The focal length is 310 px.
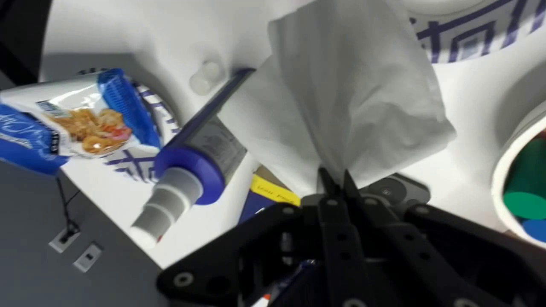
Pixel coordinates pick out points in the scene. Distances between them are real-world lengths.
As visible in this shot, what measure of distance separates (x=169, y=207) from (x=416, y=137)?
0.144m

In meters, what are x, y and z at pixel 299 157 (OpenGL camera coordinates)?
(0.012, -0.001, -0.164)

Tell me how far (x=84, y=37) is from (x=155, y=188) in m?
0.247

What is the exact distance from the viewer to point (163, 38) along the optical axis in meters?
0.312

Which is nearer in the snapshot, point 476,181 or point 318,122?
point 318,122

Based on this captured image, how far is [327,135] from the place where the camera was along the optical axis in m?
0.159

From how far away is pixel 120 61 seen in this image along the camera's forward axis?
0.346 m

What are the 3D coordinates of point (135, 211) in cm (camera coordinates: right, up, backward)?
(-23.7, -9.6, -52.9)

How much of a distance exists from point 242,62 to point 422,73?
186mm

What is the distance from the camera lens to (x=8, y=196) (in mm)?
1501

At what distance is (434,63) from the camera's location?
251 mm

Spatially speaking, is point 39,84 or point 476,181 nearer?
point 39,84

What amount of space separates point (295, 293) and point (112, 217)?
569 millimetres

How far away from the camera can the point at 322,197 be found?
0.136m

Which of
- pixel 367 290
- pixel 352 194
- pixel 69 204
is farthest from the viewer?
pixel 69 204

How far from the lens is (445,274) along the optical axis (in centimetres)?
7.9

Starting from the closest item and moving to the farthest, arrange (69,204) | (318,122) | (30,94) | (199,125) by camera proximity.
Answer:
1. (318,122)
2. (199,125)
3. (30,94)
4. (69,204)

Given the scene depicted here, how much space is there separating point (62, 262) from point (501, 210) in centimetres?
186.2

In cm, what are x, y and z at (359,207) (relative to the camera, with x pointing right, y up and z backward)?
(3.4, -2.1, -12.5)

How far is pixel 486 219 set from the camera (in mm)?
339

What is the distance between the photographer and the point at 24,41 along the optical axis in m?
1.651

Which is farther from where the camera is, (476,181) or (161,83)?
(161,83)

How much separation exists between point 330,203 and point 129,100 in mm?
268
